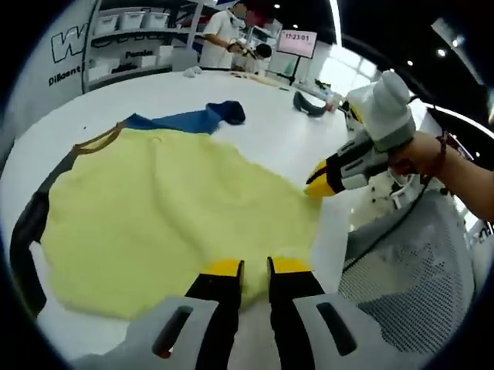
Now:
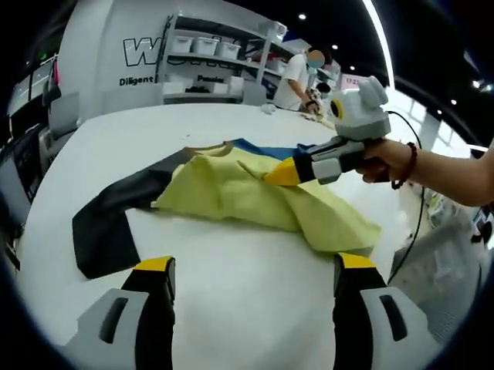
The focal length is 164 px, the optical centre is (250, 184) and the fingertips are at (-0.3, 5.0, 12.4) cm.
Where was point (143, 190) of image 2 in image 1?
[33, 221]
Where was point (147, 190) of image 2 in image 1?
[35, 219]
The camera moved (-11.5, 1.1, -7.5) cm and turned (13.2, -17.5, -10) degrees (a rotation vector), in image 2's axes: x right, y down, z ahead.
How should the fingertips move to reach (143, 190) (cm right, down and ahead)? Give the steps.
Match in image 1: (33, 221)
Lens distortion: too large to triangulate
Depth ≈ 21.1 cm
Right of the camera ≈ -16.2 cm
Down from the camera ≈ 0.9 cm
Offset = (right, down, depth) - fingertips = (-16.2, 0.9, 21.1) - (-0.3, 5.0, 12.4) = (-15.9, -4.1, 8.7) cm
Is that point where the fingertips would close? no
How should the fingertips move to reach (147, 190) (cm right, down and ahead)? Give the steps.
Match in image 1: (35, 219)
Lens distortion: too large to triangulate
Depth ≈ 21.4 cm
Right of the camera ≈ -15.6 cm
Down from the camera ≈ 0.8 cm
Offset = (right, down, depth) - fingertips = (-15.6, 0.8, 21.4) - (-0.3, 5.0, 12.4) = (-15.3, -4.2, 9.0) cm
Is that point where the fingertips would close? no
